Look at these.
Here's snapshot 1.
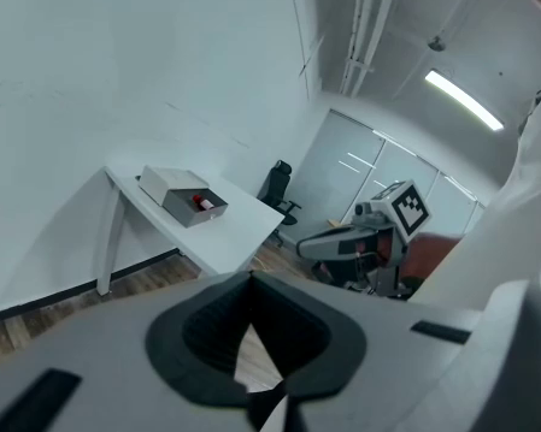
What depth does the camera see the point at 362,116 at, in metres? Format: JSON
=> {"answer_m": 2.62}
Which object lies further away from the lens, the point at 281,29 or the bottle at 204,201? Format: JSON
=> {"answer": "point at 281,29"}
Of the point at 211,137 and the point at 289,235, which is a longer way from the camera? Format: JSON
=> {"answer": "point at 289,235"}
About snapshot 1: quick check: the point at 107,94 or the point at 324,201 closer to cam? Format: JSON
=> {"answer": "point at 107,94"}
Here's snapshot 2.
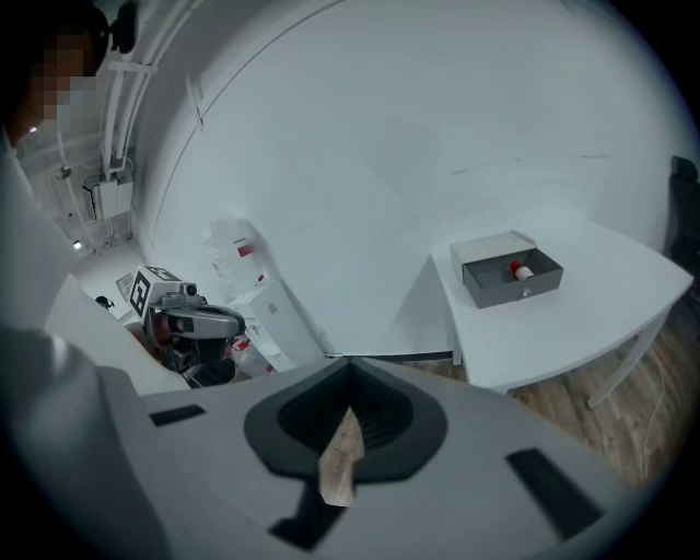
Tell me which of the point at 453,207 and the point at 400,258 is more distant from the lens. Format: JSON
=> {"answer": "point at 400,258"}
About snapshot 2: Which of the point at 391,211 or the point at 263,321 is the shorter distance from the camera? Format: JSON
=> {"answer": "point at 391,211"}
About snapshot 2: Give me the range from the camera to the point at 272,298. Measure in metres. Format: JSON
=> {"answer_m": 0.88}
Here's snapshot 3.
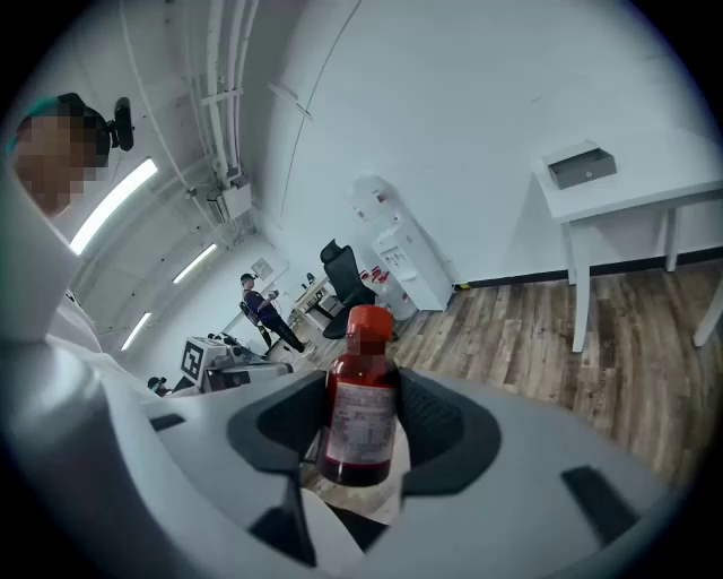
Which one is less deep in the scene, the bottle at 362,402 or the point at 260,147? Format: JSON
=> {"answer": "bottle at 362,402"}
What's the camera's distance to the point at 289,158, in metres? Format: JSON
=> {"answer_m": 1.43}
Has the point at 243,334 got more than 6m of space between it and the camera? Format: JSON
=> {"answer": false}
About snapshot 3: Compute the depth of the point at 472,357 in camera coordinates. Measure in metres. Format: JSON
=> {"answer_m": 0.89}
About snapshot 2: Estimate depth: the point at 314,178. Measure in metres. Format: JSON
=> {"answer_m": 0.64}
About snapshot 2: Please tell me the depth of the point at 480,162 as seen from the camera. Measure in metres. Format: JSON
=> {"answer_m": 0.44}
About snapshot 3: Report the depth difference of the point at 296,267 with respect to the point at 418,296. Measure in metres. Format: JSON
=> {"answer_m": 2.25}
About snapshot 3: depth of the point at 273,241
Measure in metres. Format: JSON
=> {"answer_m": 3.40}
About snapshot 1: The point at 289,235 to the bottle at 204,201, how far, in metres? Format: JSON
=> {"answer_m": 2.73}
